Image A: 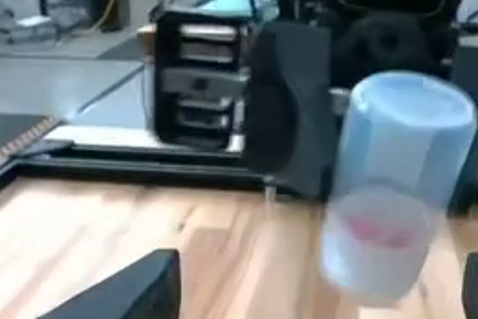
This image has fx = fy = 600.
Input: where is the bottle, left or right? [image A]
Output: Right.
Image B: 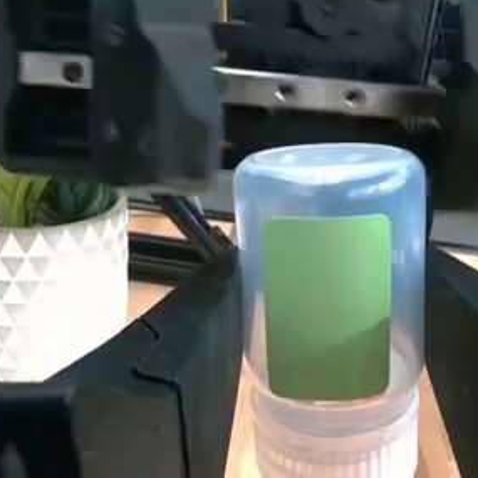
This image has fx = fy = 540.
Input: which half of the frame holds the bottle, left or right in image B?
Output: Right.
